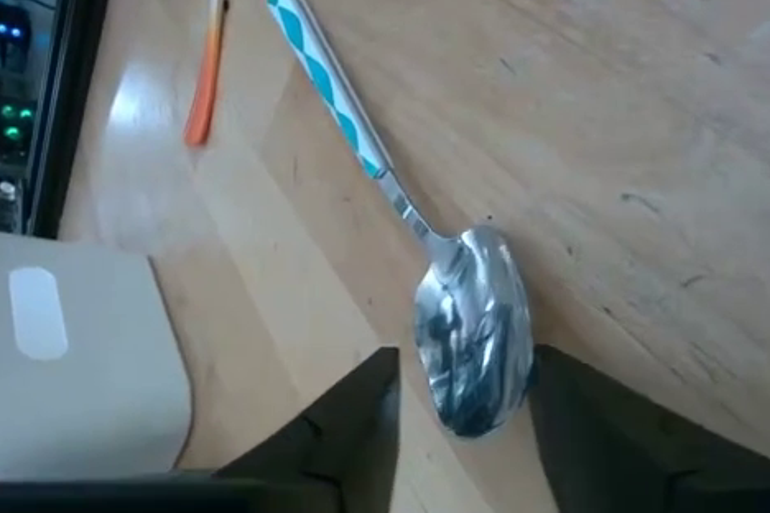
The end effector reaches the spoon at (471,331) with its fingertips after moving 0.3 centimeters right, 0.7 centimeters up and 0.1 centimeters forward.
